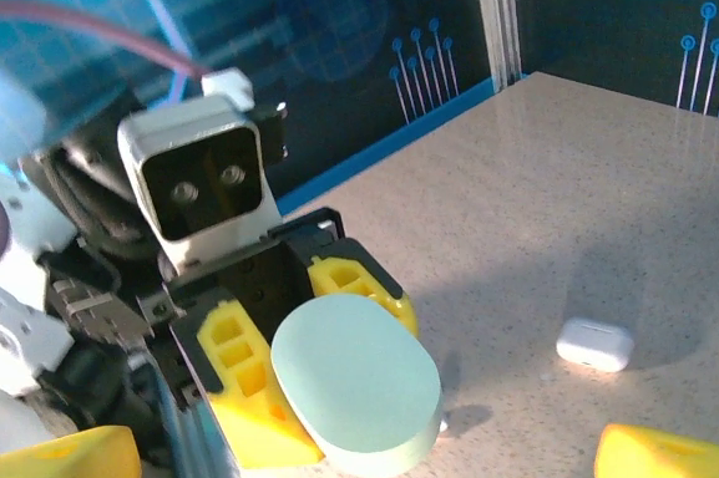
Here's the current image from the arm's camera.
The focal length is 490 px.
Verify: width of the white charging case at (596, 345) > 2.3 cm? yes
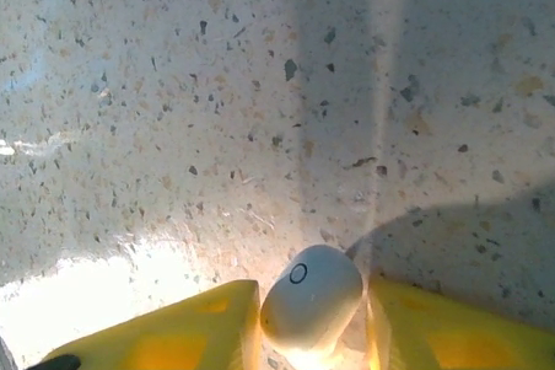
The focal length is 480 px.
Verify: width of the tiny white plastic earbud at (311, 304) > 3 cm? no
